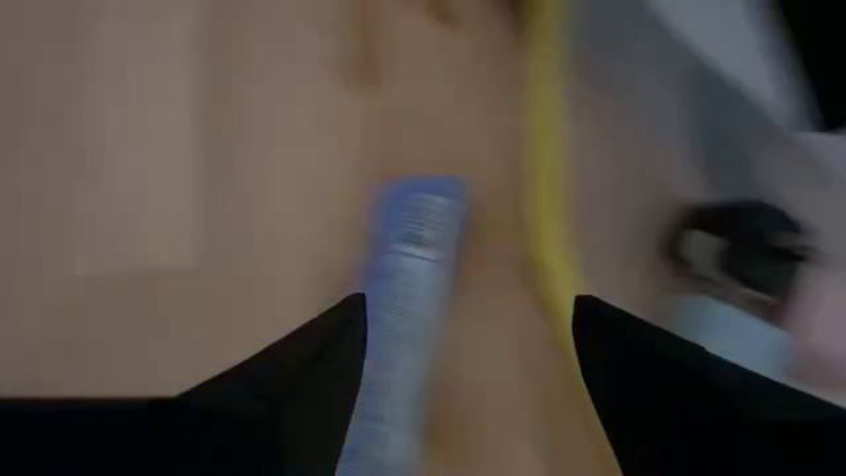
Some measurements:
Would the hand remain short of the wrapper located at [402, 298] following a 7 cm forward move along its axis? no
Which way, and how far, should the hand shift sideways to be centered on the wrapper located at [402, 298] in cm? 2.0 cm to the left
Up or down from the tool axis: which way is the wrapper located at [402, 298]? down
